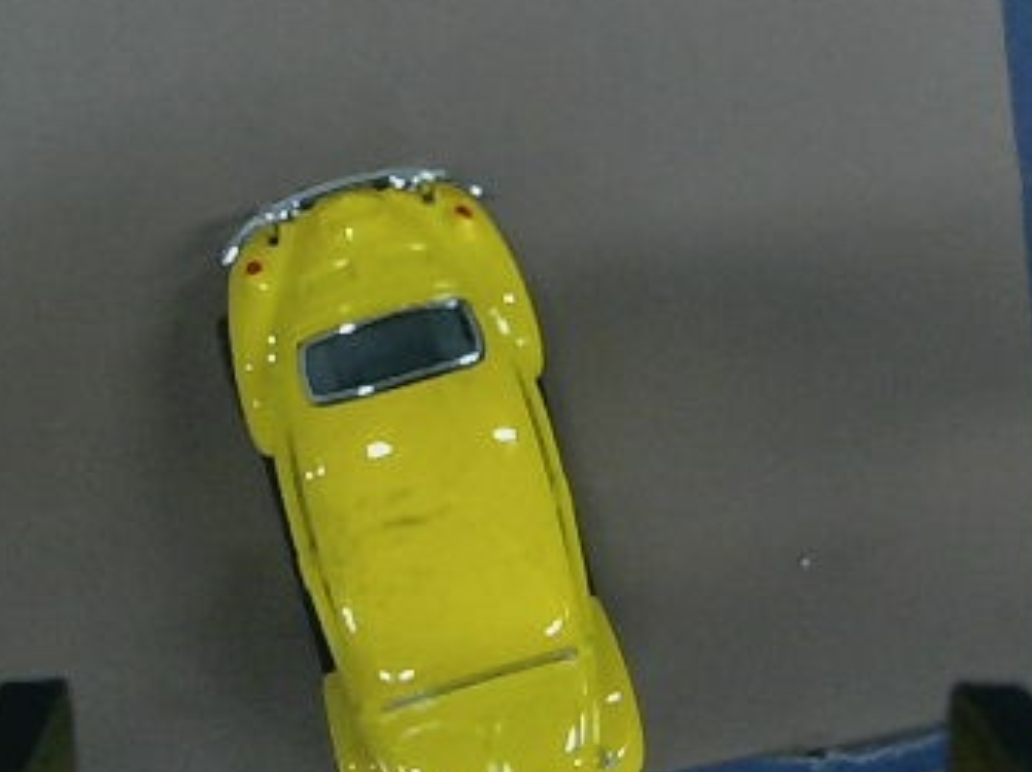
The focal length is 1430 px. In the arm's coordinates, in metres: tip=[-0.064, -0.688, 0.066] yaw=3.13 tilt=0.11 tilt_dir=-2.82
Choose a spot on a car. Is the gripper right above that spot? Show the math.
Car: pixel (427, 511)
Where the gripper would land: (444, 590)
Error right in the image ≈ -0.002 m
Error up in the image ≈ 0.012 m
Image right, in the arm's axes = (cos(yaw), sin(yaw)) = (cos(3.13), sin(3.13)) = (-1.000, 0.012)
Image up, in the arm's axes = (-sin(yaw), cos(yaw)) = (-0.012, -1.000)
Move = error right × image right + error up × image up = -0.002 × (-1.000, 0.012) + 0.012 × (-0.012, -1.000) = (0.002, -0.012) m
Goal = tip + move = (-0.064, -0.688) + (0.002, -0.012) = (-0.062, -0.700) m
Distance to move = √(0.002² + (-0.012)²) = 0.012 m
Lined up (within 0.02 m)? 0.012 < 0.02, so yes
